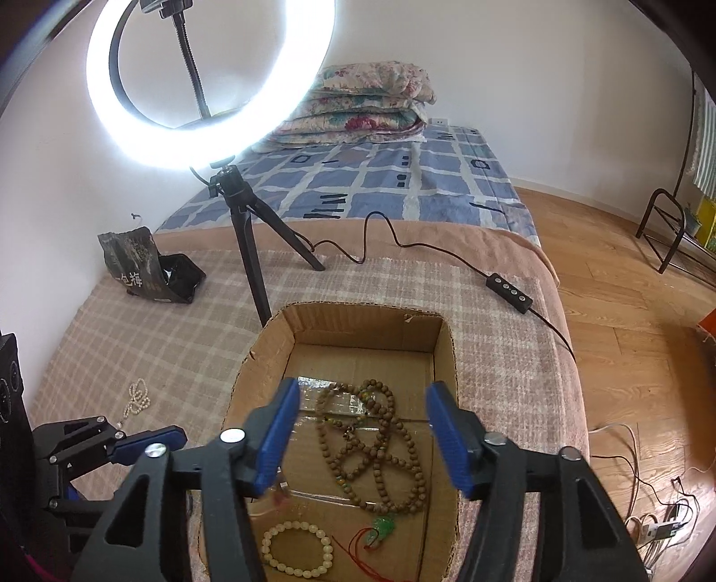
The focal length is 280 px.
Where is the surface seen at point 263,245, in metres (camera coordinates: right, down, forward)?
(-0.170, -0.117, 0.456)

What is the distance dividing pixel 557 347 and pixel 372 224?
348mm

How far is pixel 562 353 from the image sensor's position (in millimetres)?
268

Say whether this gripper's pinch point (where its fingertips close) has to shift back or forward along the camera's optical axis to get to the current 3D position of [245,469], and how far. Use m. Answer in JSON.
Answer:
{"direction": "back", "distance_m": 0.066}

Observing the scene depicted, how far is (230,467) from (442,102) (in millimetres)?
1533

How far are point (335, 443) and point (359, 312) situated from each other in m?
0.125

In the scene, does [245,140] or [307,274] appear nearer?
[245,140]

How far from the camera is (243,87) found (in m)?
0.824

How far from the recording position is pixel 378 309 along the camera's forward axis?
25.5 cm

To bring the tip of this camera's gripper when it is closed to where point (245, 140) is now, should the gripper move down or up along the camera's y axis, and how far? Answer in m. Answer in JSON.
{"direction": "up", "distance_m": 0.185}

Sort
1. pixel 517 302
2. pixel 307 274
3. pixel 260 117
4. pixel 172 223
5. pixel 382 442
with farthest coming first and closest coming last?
pixel 172 223, pixel 307 274, pixel 517 302, pixel 382 442, pixel 260 117

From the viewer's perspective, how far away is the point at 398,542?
162 millimetres

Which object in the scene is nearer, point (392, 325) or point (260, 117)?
point (260, 117)

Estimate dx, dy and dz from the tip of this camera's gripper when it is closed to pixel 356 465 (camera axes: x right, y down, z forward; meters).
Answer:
(-0.004, 0.098, 0.085)

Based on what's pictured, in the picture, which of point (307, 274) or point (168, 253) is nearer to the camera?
point (307, 274)

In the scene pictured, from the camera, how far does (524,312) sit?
30.2 centimetres

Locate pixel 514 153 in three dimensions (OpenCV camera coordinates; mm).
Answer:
(831, -847, 1133)

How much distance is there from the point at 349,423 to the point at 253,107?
11.37 inches

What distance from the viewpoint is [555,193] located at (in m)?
1.199

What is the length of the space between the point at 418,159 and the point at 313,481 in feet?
2.701

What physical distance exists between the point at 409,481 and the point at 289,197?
2.048 feet

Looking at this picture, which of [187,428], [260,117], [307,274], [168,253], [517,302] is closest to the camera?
[260,117]

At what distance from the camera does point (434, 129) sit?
1.026 metres

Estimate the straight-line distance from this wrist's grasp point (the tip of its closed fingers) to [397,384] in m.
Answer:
0.141

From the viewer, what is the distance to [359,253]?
16.18 inches

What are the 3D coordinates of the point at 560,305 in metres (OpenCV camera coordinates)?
(0.299, -0.009, 0.330)

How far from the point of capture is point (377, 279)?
1.211ft
